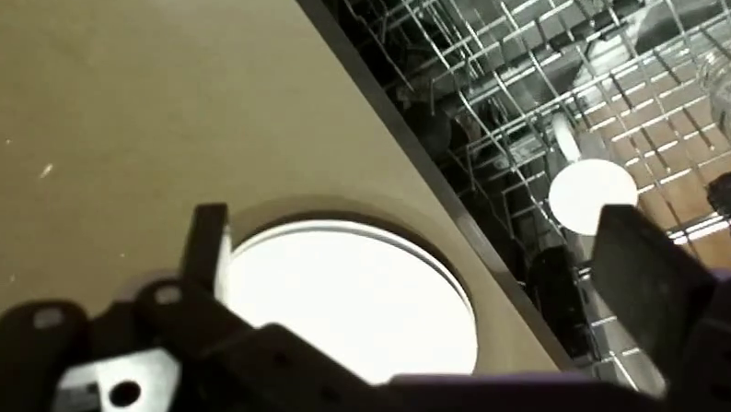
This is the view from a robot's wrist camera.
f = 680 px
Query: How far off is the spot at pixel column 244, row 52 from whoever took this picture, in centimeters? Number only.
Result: 42
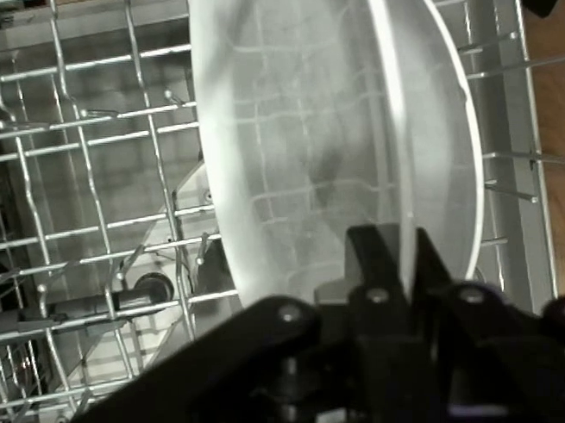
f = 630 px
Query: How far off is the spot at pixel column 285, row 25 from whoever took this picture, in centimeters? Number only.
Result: 22
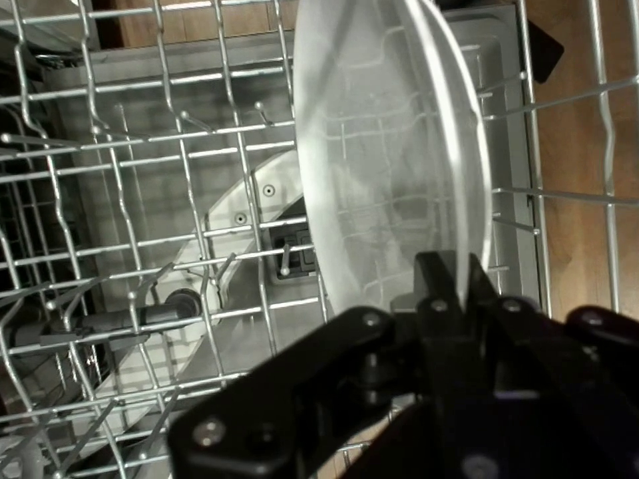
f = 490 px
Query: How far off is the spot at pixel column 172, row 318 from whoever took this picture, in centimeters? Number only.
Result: 36
